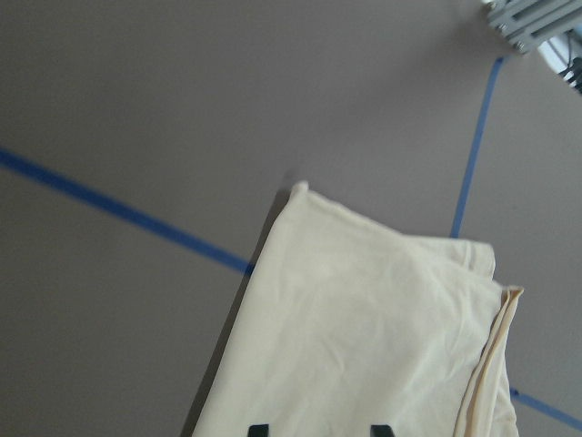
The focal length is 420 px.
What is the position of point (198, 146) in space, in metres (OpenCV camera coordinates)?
(-0.059, -0.048, 0.270)

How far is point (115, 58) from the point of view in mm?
250

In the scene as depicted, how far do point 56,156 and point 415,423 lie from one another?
310mm

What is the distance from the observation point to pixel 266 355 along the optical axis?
0.918 feet

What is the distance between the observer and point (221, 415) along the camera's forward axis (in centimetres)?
26.5

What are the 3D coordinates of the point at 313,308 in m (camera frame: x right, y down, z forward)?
(0.015, 0.061, 0.297)

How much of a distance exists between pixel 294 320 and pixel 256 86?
0.533 ft

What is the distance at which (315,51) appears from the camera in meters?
0.315

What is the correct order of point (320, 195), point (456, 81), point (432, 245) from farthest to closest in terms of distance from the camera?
point (456, 81) → point (432, 245) → point (320, 195)

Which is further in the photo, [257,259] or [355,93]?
[355,93]

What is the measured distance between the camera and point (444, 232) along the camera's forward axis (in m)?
0.358

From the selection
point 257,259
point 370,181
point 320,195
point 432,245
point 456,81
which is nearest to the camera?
point 257,259

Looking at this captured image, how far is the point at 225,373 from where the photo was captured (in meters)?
0.268

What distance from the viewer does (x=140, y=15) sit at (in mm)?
259

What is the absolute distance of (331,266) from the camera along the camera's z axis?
1.008 ft

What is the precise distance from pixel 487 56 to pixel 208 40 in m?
0.276

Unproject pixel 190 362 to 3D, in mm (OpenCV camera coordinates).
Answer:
(-62, 86, 258)

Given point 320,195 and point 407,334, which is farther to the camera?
point 407,334

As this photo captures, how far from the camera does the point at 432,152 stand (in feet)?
1.188

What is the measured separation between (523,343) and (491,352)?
0.152 feet

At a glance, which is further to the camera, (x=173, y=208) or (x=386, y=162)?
(x=386, y=162)

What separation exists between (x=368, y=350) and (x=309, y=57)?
0.726ft

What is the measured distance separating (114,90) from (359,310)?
0.221 m
